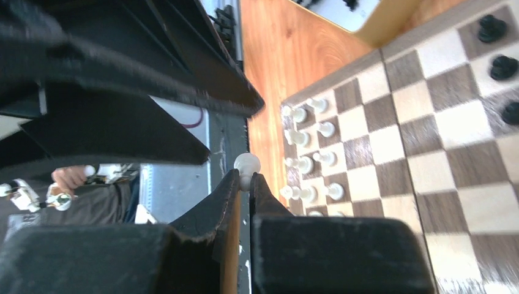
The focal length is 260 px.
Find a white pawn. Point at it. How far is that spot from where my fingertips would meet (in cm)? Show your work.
Where the fingertips would meet: at (246, 177), depth ~ 14.9 cm
White pawn: at (325, 157), depth ~ 28.4 cm
Ahead = object depth - fingertip depth = 28.4 - 14.9 = 13.5 cm
Right of the fingertips ~ 8.0 cm
Down from the fingertips ~ -0.5 cm
Total distance = sqrt(ahead**2 + right**2 + down**2) = sqrt(13.5**2 + 8.0**2 + (-0.5)**2) = 15.7 cm
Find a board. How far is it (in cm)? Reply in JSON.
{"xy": [422, 143], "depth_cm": 21.4}
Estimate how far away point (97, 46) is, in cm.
8.3
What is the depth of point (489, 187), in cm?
17.8
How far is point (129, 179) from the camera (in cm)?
106.4
